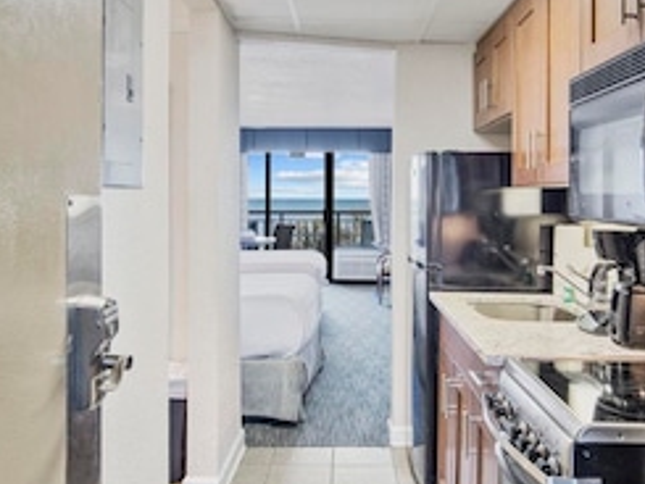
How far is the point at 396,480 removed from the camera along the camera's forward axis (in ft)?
11.1

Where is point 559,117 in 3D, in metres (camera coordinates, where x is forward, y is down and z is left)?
(2.29, -0.43, -0.80)

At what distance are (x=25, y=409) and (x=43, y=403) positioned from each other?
48 millimetres

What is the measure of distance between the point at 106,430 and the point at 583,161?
144 centimetres

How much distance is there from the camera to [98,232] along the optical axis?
108 centimetres

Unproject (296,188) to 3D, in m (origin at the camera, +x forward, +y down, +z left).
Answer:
(10.73, -0.88, 0.40)

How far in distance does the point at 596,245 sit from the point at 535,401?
1.16 metres

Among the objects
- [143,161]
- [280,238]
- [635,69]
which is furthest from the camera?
[280,238]

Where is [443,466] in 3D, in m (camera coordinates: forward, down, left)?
(2.86, 0.91, -0.50)

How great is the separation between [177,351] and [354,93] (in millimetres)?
3208

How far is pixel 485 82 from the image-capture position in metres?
3.38

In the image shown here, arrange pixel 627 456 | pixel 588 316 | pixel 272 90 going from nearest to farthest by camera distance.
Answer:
1. pixel 627 456
2. pixel 588 316
3. pixel 272 90

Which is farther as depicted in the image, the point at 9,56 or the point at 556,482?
the point at 556,482

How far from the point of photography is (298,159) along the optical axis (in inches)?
422

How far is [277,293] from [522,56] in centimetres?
242

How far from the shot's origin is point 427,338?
3.16 m

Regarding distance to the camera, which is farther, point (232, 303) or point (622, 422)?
point (232, 303)

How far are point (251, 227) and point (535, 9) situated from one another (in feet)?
27.0

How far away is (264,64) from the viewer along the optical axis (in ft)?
16.3

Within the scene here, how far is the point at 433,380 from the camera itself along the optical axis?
3.08m

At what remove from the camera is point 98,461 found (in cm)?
110

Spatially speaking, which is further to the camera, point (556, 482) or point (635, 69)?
point (635, 69)

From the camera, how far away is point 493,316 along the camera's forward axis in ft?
9.16
